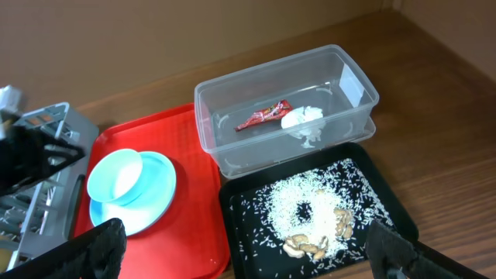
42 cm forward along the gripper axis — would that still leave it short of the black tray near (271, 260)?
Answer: No.
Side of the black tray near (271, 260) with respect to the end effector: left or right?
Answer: The black tray near (271, 260)? right.
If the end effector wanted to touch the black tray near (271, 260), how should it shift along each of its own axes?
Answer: The gripper should go 4.0 cm to the right, 26.9 cm down and 20.9 cm forward.
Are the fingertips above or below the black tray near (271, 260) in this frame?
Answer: In the frame, the fingertips are above the black tray near (271, 260).
